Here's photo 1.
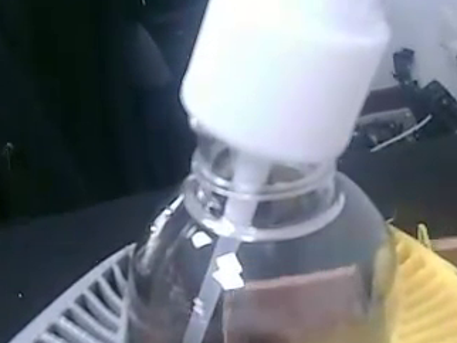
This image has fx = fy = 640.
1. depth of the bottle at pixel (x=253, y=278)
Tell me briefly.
The depth of the bottle at pixel (x=253, y=278) is 0.090 m.
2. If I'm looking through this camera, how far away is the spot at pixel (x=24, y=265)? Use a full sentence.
Along the camera's viewing axis, the spot at pixel (x=24, y=265) is 0.400 m out.
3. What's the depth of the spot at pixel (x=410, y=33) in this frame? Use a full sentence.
The distance between the lens and the spot at pixel (x=410, y=33) is 1.747 m.
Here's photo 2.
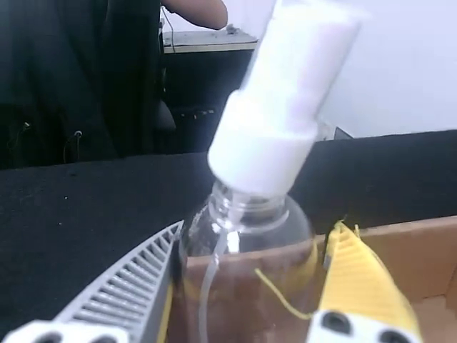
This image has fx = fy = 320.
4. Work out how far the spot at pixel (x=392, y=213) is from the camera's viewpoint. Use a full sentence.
In camera coordinates, the spot at pixel (x=392, y=213) has a depth of 0.280 m.
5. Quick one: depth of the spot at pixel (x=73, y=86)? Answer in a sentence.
The distance between the camera and the spot at pixel (x=73, y=86) comes out to 0.508 m.
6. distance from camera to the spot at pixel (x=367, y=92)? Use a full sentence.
The spot at pixel (x=367, y=92) is at a depth of 1.179 m.
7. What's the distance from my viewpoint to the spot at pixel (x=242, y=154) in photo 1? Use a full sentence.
The camera is separated from the spot at pixel (x=242, y=154) in photo 1 by 0.088 m.
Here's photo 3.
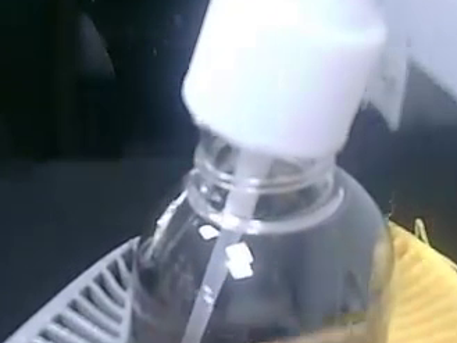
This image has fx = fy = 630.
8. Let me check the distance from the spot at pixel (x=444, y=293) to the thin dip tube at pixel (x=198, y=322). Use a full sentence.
The distance of the spot at pixel (x=444, y=293) from the thin dip tube at pixel (x=198, y=322) is about 0.040 m.
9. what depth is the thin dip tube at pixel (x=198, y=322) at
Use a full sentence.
The range from the camera to the thin dip tube at pixel (x=198, y=322) is 0.094 m.
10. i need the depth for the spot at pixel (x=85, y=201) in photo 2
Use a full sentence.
The spot at pixel (x=85, y=201) in photo 2 is at a depth of 0.301 m.
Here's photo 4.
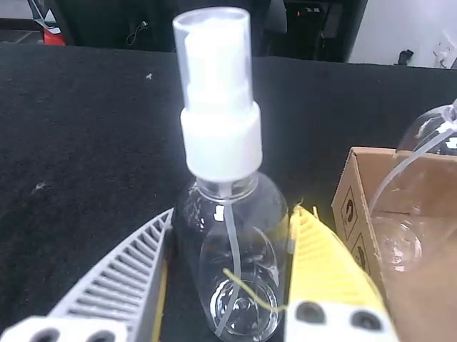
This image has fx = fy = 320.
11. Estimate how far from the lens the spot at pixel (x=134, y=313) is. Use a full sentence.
Looking through the camera, the spot at pixel (x=134, y=313) is about 0.081 m away.
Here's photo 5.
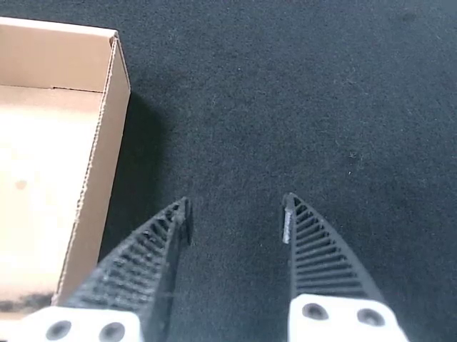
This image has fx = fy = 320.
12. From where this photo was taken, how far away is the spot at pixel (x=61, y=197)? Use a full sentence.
The z-distance from the camera to the spot at pixel (x=61, y=197) is 0.188 m.
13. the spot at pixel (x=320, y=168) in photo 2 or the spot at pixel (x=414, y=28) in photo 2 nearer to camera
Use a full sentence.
Comparing the spot at pixel (x=320, y=168) in photo 2 with the spot at pixel (x=414, y=28) in photo 2, the nearer to the camera is the spot at pixel (x=320, y=168) in photo 2.
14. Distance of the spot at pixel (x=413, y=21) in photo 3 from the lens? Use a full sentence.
Along the camera's viewing axis, the spot at pixel (x=413, y=21) in photo 3 is 1.422 m out.
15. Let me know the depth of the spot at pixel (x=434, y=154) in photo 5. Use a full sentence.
As far as I can tell, the spot at pixel (x=434, y=154) in photo 5 is 0.220 m from the camera.
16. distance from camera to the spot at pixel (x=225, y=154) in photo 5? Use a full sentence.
The camera is separated from the spot at pixel (x=225, y=154) in photo 5 by 0.208 m.
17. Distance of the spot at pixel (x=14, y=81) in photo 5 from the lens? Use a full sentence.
The spot at pixel (x=14, y=81) in photo 5 sits 0.211 m from the camera.
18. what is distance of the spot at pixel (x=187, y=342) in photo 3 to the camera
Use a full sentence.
Relative to the camera, the spot at pixel (x=187, y=342) in photo 3 sits at a depth of 0.094 m.
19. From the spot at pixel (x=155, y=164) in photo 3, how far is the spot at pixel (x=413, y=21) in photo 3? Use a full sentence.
Measured point to point, the spot at pixel (x=155, y=164) in photo 3 and the spot at pixel (x=413, y=21) in photo 3 are 1.142 m apart.
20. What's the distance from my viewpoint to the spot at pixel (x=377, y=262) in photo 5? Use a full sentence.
The spot at pixel (x=377, y=262) in photo 5 is at a depth of 0.185 m.
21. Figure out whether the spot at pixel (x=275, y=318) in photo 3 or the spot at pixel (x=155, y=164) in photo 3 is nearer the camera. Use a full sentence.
In the comparison between the spot at pixel (x=155, y=164) in photo 3 and the spot at pixel (x=275, y=318) in photo 3, the closer to the camera is the spot at pixel (x=275, y=318) in photo 3.
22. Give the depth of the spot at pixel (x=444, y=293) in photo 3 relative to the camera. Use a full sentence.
The depth of the spot at pixel (x=444, y=293) in photo 3 is 0.102 m.
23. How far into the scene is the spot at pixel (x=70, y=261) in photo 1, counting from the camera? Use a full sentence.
As far as I can tell, the spot at pixel (x=70, y=261) in photo 1 is 0.397 m from the camera.
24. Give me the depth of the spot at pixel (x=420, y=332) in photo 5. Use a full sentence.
The depth of the spot at pixel (x=420, y=332) in photo 5 is 0.171 m.
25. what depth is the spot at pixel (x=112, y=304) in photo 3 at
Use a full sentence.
From the lens, the spot at pixel (x=112, y=304) in photo 3 is about 0.102 m away.
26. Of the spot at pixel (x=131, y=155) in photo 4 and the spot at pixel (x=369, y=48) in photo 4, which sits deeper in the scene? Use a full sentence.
When the spot at pixel (x=131, y=155) in photo 4 and the spot at pixel (x=369, y=48) in photo 4 are compared by camera distance, the farther is the spot at pixel (x=369, y=48) in photo 4.
